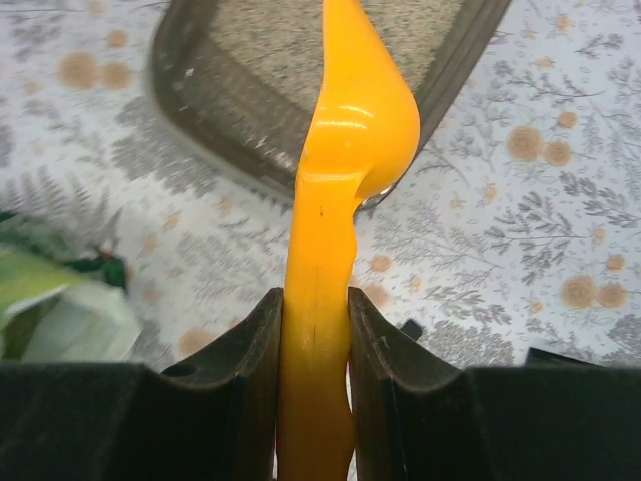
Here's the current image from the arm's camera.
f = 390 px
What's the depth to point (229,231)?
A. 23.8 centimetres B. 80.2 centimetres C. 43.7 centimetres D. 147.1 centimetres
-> C
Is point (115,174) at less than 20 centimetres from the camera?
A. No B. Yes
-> A
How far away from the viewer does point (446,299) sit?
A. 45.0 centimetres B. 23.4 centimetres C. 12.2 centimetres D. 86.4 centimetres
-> A
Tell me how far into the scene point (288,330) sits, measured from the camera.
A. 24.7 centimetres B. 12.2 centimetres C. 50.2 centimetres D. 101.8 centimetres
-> B
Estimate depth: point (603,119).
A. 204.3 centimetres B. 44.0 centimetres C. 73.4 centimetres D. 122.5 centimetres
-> B
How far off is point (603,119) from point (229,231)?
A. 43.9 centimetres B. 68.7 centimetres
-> A
